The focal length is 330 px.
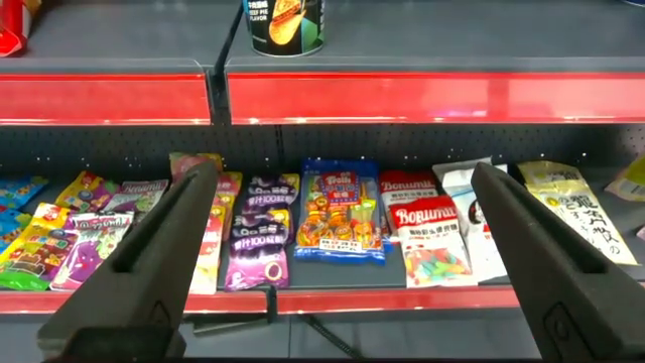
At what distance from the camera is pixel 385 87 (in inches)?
10.22

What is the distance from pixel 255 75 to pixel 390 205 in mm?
447

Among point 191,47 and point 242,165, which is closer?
point 191,47

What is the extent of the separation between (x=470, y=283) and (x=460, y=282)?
1.9 centimetres

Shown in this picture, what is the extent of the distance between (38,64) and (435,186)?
63.0 centimetres

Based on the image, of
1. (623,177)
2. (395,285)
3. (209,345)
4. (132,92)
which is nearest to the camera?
(132,92)

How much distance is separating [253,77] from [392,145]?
1.642 ft

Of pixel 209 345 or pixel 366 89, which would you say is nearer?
pixel 366 89

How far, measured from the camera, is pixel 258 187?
0.680 m

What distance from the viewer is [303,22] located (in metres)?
0.252

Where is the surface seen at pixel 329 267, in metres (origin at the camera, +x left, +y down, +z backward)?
(-0.009, 0.139, -0.575)

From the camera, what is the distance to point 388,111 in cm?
26.7

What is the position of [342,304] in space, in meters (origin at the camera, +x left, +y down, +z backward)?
(-0.032, 0.198, -0.563)

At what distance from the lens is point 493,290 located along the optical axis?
576 millimetres

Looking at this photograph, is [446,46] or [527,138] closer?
[446,46]

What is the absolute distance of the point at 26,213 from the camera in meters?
0.668

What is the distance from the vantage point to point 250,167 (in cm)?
72.3

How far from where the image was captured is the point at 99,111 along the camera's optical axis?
266 mm

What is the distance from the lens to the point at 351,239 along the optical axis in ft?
1.923

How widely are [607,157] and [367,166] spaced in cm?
56.5

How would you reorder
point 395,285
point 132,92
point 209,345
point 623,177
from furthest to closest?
point 209,345, point 623,177, point 395,285, point 132,92

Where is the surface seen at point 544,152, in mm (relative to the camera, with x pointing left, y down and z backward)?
(-503, -82, -742)

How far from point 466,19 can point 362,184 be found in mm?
382
